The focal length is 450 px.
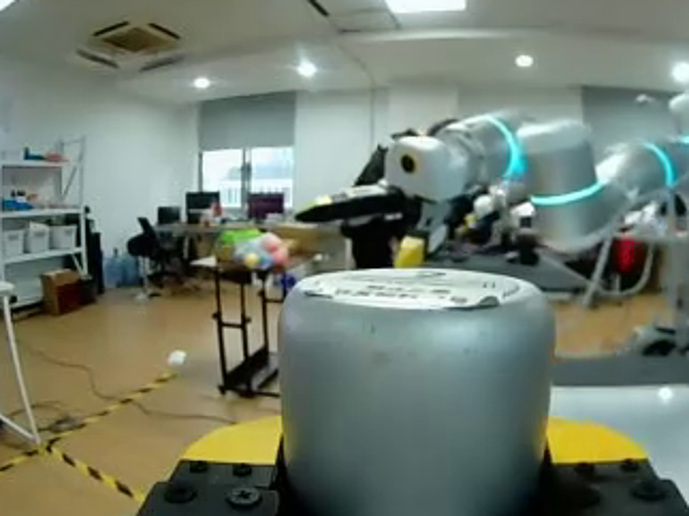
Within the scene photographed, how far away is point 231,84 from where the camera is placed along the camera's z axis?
4953 mm

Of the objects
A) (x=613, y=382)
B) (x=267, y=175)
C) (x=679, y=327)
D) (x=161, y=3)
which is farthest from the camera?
(x=267, y=175)

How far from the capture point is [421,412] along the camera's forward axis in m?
0.07

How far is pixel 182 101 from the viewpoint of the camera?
17.899 ft

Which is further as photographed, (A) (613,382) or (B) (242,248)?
(B) (242,248)

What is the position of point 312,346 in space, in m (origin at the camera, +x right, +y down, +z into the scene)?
(-0.005, 0.015, 0.073)

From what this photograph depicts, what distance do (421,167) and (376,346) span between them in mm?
460

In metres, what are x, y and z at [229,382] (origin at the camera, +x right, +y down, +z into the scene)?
(-0.651, 0.688, 2.391)

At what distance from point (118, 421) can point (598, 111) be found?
5.07 meters

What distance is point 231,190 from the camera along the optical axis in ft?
17.95

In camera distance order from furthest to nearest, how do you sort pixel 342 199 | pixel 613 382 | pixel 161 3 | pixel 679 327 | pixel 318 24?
pixel 318 24 > pixel 161 3 > pixel 679 327 > pixel 613 382 > pixel 342 199

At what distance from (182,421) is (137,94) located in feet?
14.30

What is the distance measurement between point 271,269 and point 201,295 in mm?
3019

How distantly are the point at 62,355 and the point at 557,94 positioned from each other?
17.289ft

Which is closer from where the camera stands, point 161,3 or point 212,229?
point 161,3

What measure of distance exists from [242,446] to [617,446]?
0.256 ft

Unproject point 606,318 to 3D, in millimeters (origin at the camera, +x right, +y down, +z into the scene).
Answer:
(2180, 551, 3329)

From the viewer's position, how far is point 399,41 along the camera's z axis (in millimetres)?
3804

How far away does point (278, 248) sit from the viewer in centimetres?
225.6

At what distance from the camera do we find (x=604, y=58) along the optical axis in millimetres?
3597

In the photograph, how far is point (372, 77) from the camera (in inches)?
187.41

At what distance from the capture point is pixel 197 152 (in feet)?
18.99

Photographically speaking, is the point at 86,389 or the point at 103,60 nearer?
the point at 86,389
